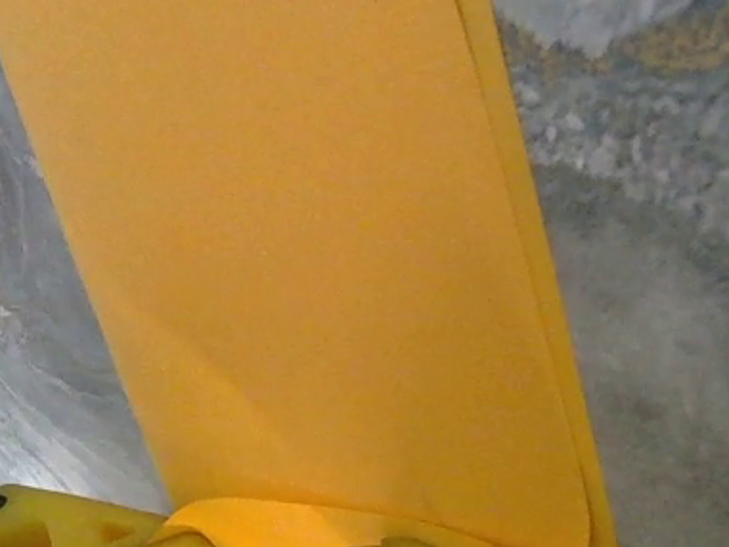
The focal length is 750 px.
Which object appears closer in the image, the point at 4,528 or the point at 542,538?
the point at 542,538

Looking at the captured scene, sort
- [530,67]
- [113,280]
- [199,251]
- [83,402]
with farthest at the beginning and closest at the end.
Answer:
[83,402], [113,280], [199,251], [530,67]

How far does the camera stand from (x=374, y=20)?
0.07 m

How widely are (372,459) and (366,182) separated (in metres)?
0.04

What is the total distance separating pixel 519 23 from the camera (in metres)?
0.06

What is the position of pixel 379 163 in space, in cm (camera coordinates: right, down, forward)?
(0.2, -1.1, 7.6)

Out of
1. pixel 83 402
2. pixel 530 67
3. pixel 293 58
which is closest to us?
pixel 530 67

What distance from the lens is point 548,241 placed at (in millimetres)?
64

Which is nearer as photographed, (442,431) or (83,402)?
(442,431)

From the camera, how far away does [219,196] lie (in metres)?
0.10

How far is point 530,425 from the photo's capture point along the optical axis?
0.231ft

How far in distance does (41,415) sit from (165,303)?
10.4 centimetres

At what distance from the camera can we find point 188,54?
0.311 ft

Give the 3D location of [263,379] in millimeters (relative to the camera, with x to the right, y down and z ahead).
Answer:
(-14, 15, 105)

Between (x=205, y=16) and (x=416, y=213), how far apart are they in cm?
3.8

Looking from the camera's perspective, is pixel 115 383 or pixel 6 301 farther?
pixel 6 301

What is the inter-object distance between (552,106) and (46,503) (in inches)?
4.51

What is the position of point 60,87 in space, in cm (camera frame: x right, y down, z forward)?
(-5.0, -3.1, 12.4)

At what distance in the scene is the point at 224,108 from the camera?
93mm

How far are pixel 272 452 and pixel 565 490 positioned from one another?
52mm

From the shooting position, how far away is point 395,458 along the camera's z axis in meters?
0.09

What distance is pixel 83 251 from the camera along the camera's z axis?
139 mm
